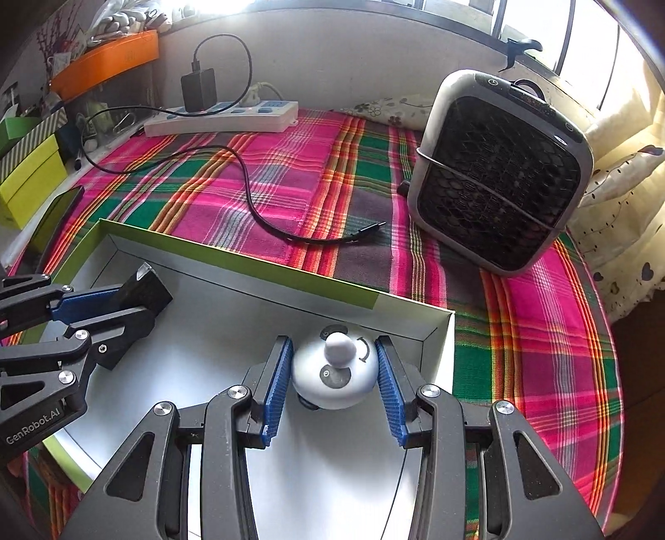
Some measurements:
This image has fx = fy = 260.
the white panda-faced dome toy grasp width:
0.037m
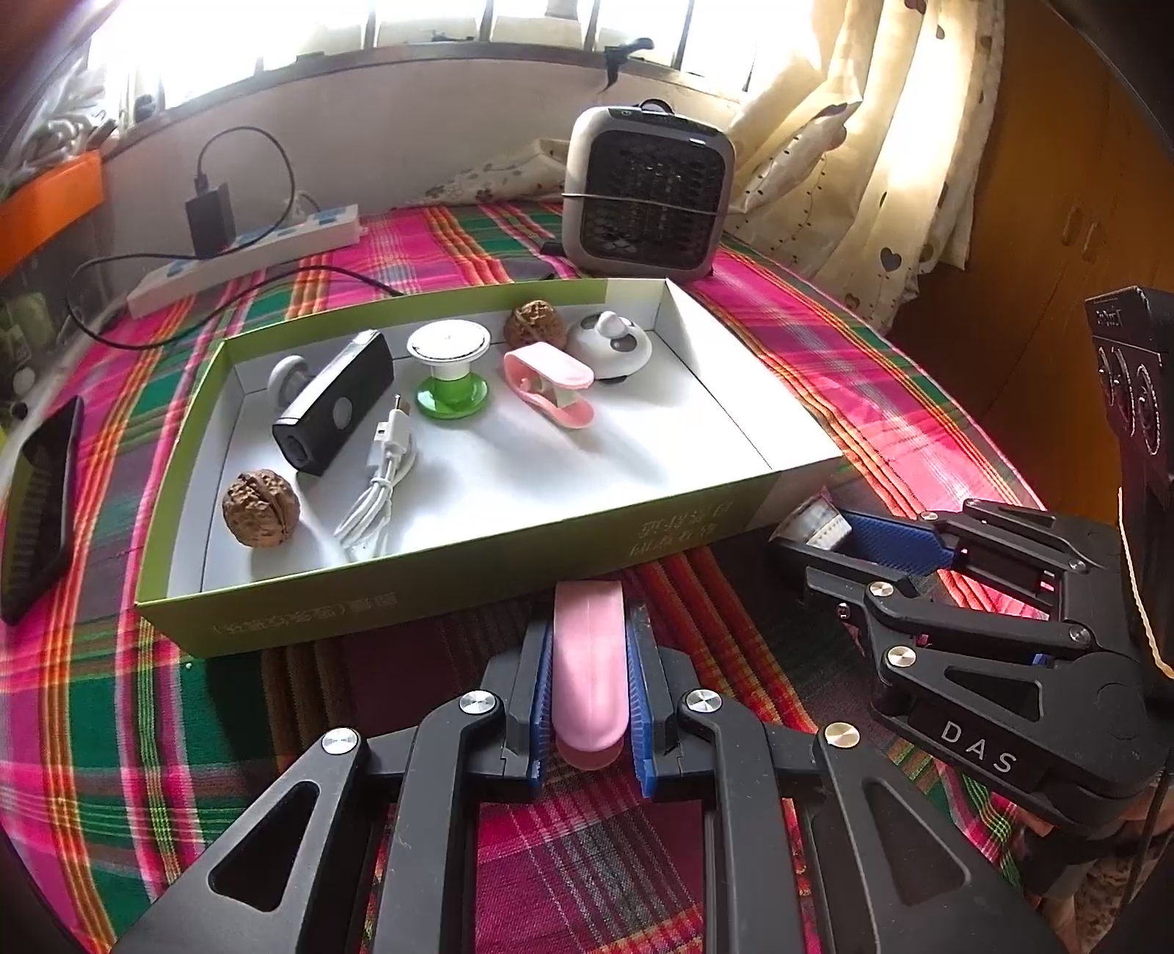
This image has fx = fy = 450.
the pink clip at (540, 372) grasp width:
0.026m
